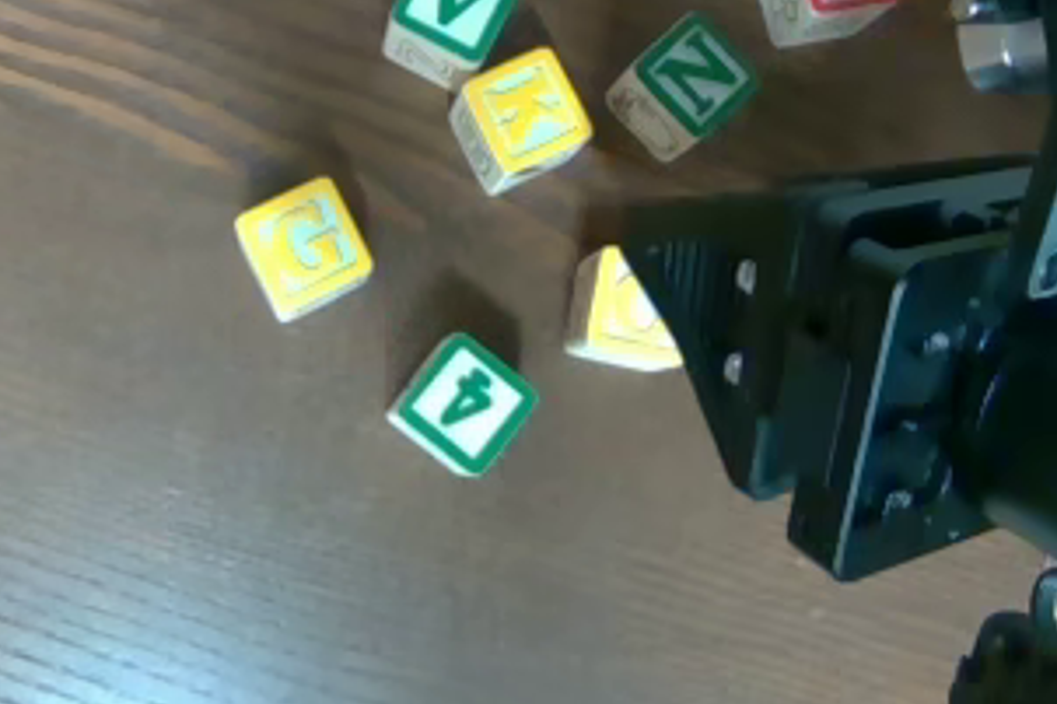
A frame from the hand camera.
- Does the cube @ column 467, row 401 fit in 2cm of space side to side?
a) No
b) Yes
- a)
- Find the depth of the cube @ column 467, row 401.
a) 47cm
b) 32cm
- b)
